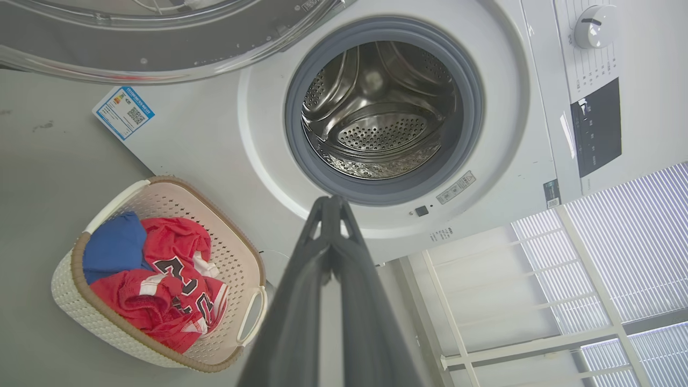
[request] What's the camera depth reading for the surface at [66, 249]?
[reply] 39.6cm.
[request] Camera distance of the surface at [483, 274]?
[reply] 173.0cm.
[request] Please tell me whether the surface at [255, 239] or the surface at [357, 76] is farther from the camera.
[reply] The surface at [255, 239].
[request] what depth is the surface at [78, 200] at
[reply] 43.9cm.
